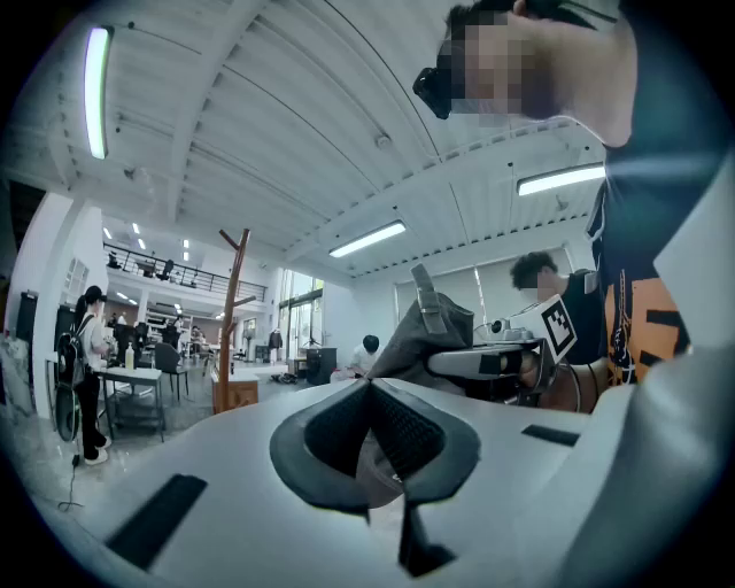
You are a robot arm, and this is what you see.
Query: distance pixel (434, 268) and pixel (338, 177)
[m] No need to be exact. Leave out the unit.
Result: 2.6
Query: Checking: how far is pixel (337, 360) from my camera right now? [m] No need to be exact. Leave out the unit.
Result: 4.5
Query: Compute the norm of the vector from pixel (315, 133) to pixel (449, 154). [m] No need to be exact. Leave out the unit.
Result: 1.3
Query: what is distance of pixel (315, 263) to the camera
[m] No need to be exact. Leave out the unit.
Result: 3.7
Query: Who's closer to the camera, pixel (268, 391) or pixel (449, 154)?
Result: pixel (449, 154)
